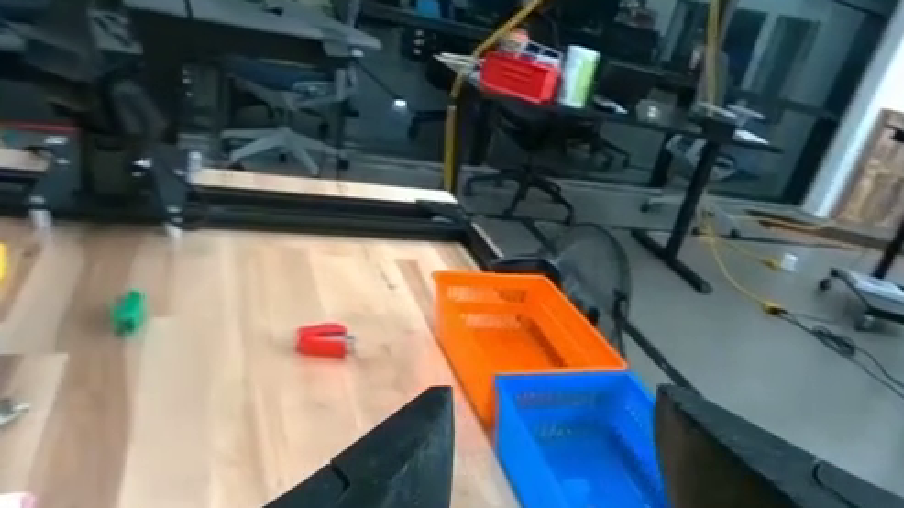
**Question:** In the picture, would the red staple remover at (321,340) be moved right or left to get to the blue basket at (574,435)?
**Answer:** right

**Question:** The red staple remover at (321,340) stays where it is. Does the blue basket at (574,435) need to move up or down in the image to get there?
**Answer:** up

